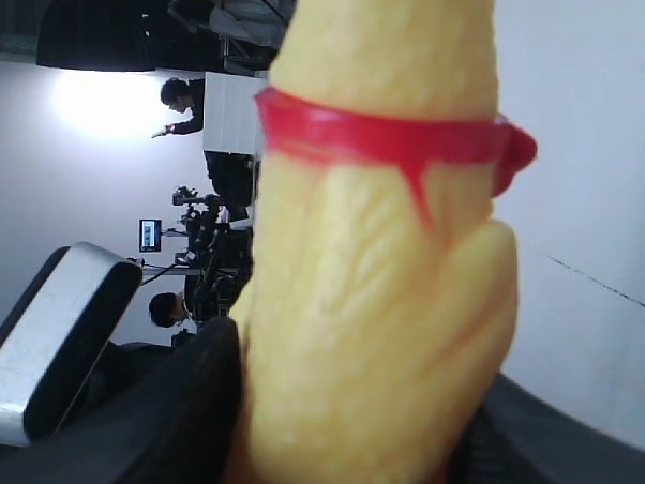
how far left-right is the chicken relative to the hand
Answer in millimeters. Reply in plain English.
It's 6 millimetres to the right.
